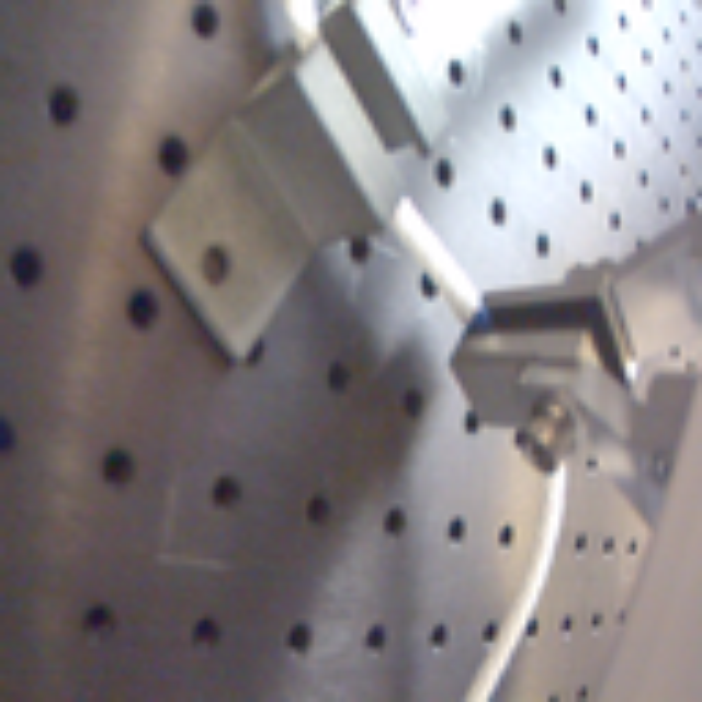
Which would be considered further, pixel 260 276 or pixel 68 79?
pixel 260 276

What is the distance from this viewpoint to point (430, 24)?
155 millimetres

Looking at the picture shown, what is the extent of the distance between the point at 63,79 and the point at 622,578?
0.255 meters

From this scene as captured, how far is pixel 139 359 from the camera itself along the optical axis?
11.0 centimetres

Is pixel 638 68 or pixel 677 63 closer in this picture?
pixel 638 68

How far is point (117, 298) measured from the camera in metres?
0.107

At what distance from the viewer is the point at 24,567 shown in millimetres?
96

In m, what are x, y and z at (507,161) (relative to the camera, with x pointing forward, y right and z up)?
(0.176, 0.048, 0.046)

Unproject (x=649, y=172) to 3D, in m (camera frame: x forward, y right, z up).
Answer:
(0.242, 0.138, 0.065)

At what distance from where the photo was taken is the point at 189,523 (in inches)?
4.62

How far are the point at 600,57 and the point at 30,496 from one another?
231 millimetres

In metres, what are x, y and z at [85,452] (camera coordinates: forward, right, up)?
(0.104, -0.053, -0.014)

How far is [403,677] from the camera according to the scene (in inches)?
6.14

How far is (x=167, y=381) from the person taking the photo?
0.114 meters

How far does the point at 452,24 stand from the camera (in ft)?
0.525

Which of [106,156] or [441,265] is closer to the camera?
[106,156]

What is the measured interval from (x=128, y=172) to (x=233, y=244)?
0.025 metres

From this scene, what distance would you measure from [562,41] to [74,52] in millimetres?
171

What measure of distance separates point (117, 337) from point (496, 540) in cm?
12.6

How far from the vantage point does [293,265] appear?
127 millimetres

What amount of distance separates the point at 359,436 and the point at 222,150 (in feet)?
0.204

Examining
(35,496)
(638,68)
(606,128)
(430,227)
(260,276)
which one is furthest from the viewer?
(638,68)

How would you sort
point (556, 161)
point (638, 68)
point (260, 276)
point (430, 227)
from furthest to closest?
point (638, 68) → point (556, 161) → point (430, 227) → point (260, 276)
